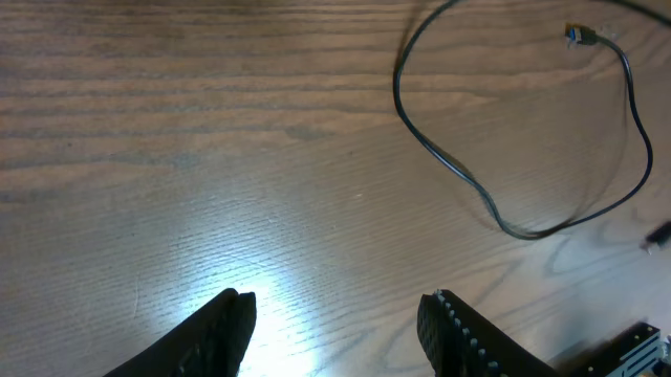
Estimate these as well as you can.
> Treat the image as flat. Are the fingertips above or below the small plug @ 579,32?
Below.
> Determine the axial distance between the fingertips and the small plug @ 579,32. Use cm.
31.6
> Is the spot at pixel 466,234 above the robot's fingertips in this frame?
Yes.
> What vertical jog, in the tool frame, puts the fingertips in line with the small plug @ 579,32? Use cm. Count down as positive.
-6.4
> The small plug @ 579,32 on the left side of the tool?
No.
